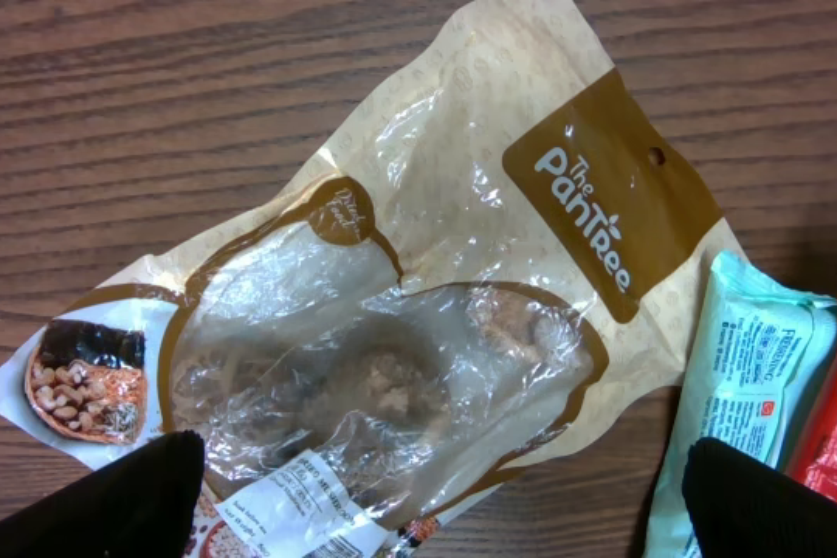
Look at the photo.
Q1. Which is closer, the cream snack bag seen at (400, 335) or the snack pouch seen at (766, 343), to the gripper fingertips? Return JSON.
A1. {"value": "cream snack bag"}

